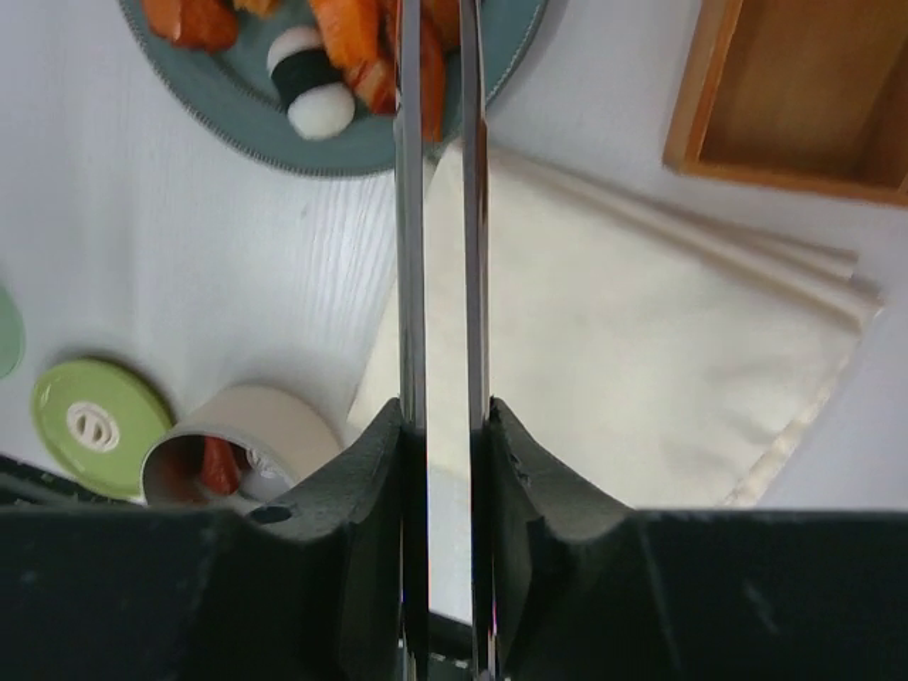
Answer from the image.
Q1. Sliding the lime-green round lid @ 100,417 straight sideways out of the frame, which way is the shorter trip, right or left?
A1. left

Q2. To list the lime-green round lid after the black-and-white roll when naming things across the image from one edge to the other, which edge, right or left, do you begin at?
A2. right

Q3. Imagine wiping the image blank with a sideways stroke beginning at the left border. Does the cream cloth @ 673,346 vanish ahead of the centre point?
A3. no

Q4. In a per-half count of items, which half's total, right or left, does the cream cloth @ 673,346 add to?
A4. right

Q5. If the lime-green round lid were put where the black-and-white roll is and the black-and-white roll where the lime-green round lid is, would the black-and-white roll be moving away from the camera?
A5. yes

